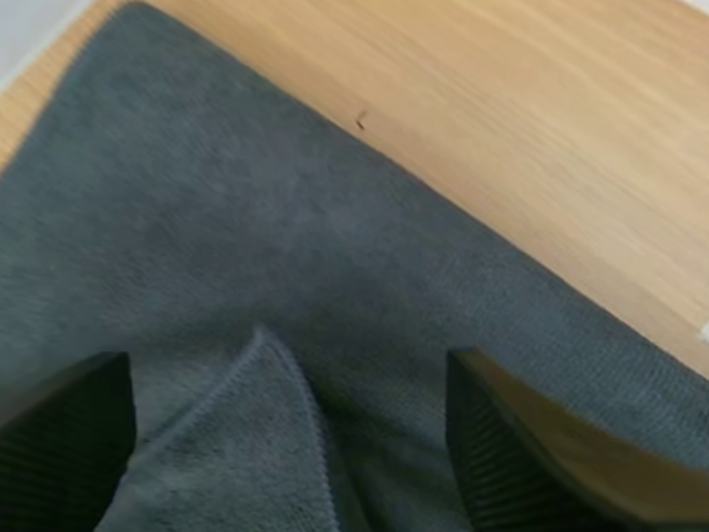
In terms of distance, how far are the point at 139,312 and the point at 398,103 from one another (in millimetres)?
134

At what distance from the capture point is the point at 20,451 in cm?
8.1

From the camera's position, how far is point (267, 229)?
21.9cm

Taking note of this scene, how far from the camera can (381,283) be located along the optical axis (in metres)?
0.210

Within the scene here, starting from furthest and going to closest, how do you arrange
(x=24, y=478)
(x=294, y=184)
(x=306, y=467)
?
(x=294, y=184) > (x=306, y=467) > (x=24, y=478)

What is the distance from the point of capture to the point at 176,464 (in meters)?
0.202

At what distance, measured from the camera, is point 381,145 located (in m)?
0.224

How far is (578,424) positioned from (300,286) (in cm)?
14.4

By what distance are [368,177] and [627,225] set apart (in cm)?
9.8

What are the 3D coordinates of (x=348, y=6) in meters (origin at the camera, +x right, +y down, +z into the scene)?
(-0.003, -0.116, 0.239)

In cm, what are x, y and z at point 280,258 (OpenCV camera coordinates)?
(-2.9, -0.3, 21.6)

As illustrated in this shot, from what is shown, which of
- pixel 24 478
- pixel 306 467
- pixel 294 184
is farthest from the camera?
pixel 294 184

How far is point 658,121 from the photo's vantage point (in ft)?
0.697

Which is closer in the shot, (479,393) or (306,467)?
(479,393)

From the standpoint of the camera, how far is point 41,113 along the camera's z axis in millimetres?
230

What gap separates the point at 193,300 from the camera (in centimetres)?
21.6

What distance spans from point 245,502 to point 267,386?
40 mm

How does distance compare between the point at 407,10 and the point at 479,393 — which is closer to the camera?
the point at 479,393

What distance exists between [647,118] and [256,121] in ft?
0.506

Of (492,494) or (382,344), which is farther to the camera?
(382,344)

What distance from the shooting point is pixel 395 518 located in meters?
0.188

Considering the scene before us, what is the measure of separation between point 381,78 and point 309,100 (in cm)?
3.2

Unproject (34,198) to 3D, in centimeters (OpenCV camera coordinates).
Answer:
(-13.7, -2.9, 23.2)
